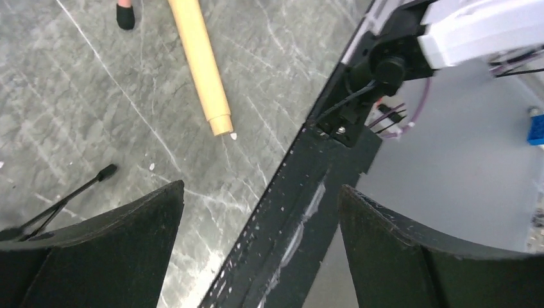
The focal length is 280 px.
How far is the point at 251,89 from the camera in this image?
0.38 meters

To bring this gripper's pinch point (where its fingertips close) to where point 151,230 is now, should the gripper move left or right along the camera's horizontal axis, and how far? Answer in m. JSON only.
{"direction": "left", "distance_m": 0.041}

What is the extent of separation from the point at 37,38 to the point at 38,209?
7.40 inches

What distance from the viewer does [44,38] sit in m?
0.31

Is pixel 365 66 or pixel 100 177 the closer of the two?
pixel 100 177

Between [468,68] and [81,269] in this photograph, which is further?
[468,68]

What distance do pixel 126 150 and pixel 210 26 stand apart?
0.648 feet

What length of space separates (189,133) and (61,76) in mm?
152

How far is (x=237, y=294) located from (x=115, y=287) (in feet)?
0.93

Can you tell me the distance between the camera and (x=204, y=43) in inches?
13.22

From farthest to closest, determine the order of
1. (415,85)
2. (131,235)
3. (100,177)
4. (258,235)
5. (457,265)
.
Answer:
(415,85), (258,235), (100,177), (131,235), (457,265)

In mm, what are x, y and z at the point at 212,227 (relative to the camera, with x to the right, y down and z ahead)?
(-73, 88, 339)

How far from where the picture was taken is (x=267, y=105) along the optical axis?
38.6 cm

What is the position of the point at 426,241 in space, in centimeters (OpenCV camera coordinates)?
(4.2, 2.3, 7.4)

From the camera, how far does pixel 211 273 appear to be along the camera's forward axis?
1.086ft

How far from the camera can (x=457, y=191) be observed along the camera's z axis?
0.48 metres

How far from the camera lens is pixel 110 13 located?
13.12 inches

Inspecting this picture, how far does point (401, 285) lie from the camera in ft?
0.25

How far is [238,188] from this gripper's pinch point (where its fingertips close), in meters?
0.21

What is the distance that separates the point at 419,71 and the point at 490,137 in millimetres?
342

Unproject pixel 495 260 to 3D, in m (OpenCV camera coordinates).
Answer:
(0.036, 0.017, 0.044)

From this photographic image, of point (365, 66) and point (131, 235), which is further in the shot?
point (365, 66)

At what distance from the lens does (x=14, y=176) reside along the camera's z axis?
0.28 m

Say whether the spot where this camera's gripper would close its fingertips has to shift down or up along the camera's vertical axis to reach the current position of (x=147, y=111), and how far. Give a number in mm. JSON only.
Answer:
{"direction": "up", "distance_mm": 70}

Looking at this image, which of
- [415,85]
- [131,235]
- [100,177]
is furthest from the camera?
[415,85]

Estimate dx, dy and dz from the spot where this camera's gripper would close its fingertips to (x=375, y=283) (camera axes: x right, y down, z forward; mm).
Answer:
(42, 26, -55)

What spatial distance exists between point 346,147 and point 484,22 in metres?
0.21
